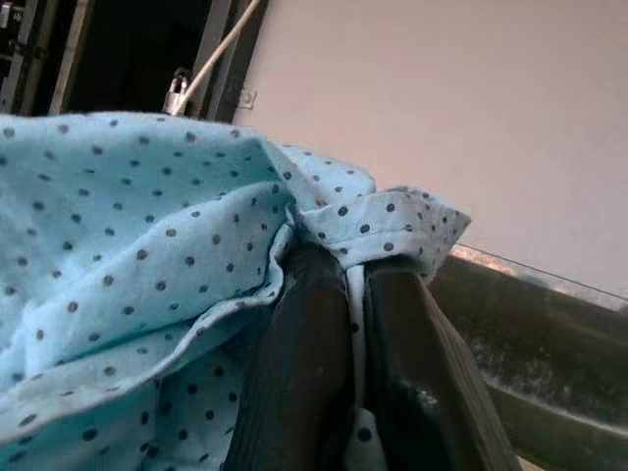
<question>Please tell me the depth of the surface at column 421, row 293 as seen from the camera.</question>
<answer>Approximately 67 mm</answer>
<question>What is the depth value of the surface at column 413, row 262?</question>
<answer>Approximately 79 mm</answer>
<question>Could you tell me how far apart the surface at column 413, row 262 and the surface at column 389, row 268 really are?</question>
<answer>Approximately 7 mm</answer>
